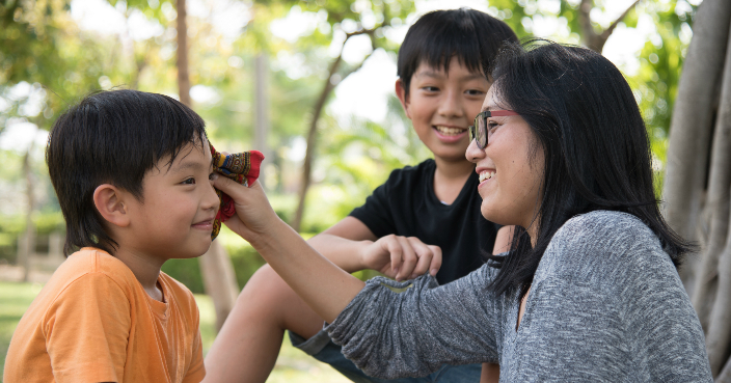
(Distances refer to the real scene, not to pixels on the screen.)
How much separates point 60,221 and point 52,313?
621 inches

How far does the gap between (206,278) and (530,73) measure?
4281mm

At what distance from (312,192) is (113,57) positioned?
10.2m

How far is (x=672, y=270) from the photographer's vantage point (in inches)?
45.5

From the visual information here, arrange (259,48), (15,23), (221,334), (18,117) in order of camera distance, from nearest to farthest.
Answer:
(221,334), (15,23), (259,48), (18,117)

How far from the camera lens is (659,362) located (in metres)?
1.14

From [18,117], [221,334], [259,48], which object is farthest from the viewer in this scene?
[18,117]

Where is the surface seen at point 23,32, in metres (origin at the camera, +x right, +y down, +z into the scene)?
(-3.55, -1.65, 6.11)

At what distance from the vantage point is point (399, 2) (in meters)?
5.59

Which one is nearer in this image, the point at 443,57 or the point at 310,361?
the point at 443,57

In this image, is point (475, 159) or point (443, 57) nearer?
point (475, 159)

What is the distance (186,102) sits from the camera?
4.53 m

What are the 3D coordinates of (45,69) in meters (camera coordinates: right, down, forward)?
(-3.84, -1.47, 7.05)

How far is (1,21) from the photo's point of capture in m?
5.99

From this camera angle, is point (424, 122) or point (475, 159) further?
point (424, 122)

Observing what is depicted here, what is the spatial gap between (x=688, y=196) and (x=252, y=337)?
218cm

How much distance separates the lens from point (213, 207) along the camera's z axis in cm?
163

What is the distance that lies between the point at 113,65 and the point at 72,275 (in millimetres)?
8258

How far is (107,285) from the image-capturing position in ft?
4.56

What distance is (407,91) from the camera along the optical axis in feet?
8.55

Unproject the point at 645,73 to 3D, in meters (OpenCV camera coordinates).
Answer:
(2.45, -1.04, 5.15)

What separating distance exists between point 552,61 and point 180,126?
3.20 ft

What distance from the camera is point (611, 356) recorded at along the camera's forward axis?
1.09m
